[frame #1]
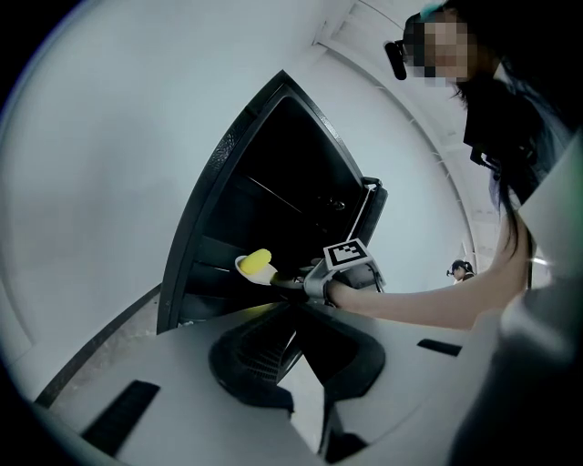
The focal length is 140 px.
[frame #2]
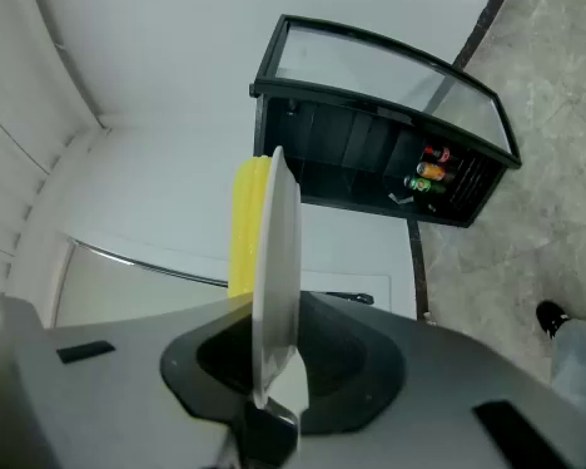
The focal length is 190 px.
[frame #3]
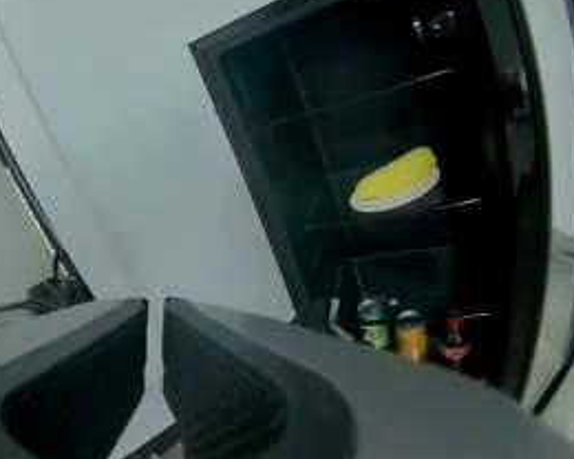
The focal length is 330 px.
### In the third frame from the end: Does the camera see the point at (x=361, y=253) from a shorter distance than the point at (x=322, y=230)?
yes

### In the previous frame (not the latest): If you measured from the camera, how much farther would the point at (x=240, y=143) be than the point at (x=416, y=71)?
73.5 cm

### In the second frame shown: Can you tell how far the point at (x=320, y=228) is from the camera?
111.6 cm

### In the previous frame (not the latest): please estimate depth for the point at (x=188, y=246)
99.8 cm

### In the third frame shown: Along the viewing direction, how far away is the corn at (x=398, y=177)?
62.3 cm

